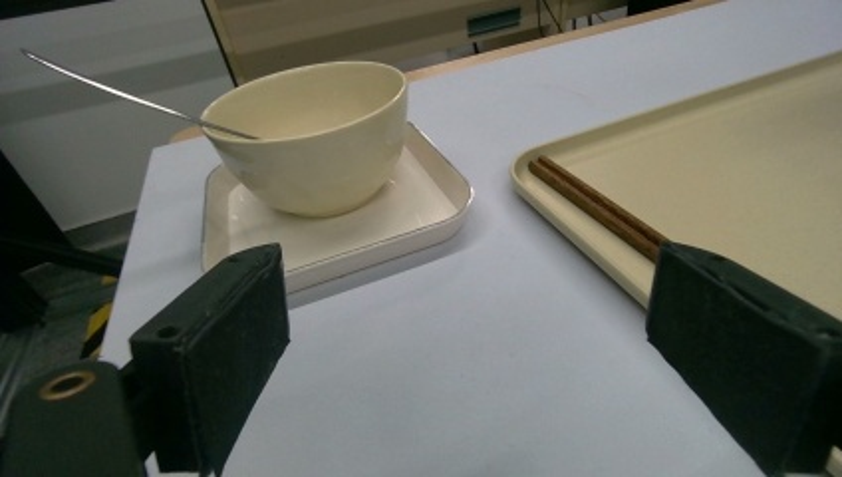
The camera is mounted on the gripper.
Measured from the camera, the closer of the beige tray at pixel <719, 165> and the round cream ceramic bowl at pixel <322, 112> is the beige tray.
Edge to edge, the round cream ceramic bowl at pixel <322, 112> spans 3.9 inches.
